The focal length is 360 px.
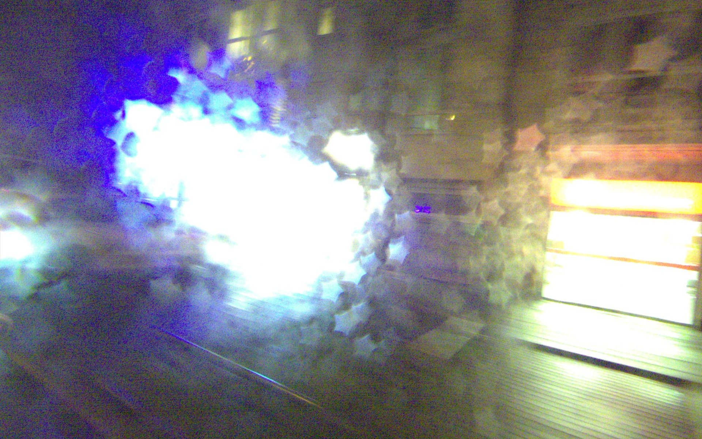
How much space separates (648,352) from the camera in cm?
536

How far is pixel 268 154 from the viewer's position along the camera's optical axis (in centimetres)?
1348

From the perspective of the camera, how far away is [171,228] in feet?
22.5

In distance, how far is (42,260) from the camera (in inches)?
203

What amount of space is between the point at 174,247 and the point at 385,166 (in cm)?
493

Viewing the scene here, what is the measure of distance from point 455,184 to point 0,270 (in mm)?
8718

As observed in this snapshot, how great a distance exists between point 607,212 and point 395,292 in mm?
5742

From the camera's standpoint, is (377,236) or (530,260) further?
(530,260)

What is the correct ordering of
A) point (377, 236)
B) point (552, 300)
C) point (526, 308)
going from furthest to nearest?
point (552, 300) > point (526, 308) > point (377, 236)

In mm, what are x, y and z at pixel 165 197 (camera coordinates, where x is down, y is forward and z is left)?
(-1122, 13273, 6900)

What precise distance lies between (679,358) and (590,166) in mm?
4699

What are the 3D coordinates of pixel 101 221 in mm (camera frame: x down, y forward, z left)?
(-121, 5822, 4058)

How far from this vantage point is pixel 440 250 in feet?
20.0

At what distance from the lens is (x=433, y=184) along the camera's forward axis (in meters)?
9.64

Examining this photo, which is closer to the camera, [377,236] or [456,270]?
[377,236]

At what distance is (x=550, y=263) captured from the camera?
29.1 ft

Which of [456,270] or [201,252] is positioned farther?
[201,252]

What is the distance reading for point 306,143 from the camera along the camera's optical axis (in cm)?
1300

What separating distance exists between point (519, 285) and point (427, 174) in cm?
359

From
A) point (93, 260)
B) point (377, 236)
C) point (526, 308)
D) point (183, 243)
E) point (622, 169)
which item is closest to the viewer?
point (377, 236)

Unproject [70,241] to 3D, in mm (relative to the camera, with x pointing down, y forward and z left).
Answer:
(178, 5470, 4273)

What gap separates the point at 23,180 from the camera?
1843 centimetres

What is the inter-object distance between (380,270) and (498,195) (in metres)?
6.71
